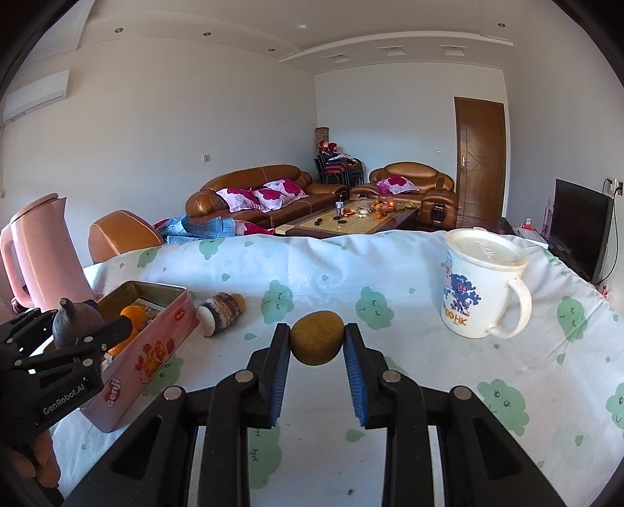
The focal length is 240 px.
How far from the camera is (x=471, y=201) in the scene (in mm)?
3377

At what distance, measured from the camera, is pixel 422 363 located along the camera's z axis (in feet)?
0.652

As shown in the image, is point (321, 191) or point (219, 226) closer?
point (219, 226)

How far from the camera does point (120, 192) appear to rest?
1.725 metres

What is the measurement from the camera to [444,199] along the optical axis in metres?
2.721

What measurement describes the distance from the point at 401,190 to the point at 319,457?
3.439 m

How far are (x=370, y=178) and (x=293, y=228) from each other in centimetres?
259.0

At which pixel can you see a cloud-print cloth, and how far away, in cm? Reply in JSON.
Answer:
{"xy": [390, 288], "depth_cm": 29.9}

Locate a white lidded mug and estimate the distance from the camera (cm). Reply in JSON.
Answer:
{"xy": [481, 284], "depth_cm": 18.4}

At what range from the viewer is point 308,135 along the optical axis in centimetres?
397.0

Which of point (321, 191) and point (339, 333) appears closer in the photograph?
point (339, 333)

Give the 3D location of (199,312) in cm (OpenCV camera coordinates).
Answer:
(-13.3, 5.1, 25.1)

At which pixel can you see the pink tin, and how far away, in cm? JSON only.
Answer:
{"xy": [148, 351], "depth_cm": 19.2}

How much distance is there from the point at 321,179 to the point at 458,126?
262.6 cm

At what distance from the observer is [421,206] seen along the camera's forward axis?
2.818 m

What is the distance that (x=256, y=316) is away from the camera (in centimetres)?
28.8

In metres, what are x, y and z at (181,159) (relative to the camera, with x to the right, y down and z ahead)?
(-1.526, -1.253, 2.235)

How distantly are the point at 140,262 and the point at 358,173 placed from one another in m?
4.138

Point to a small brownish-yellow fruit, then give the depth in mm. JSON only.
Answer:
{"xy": [316, 343], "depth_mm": 107}

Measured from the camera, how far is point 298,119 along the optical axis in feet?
12.007

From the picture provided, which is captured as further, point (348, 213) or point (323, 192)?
point (323, 192)

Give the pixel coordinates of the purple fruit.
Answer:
(74, 321)
